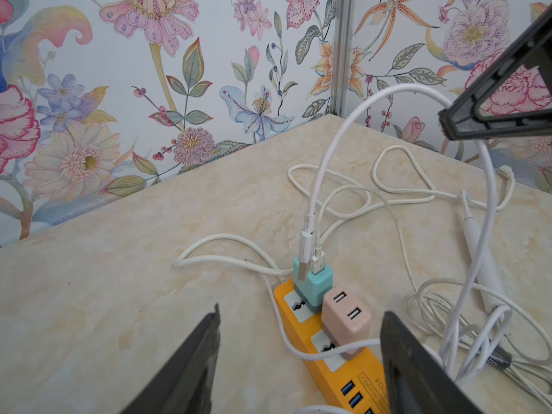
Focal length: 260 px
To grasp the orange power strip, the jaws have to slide right.
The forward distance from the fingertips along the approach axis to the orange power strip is 57 millimetres.
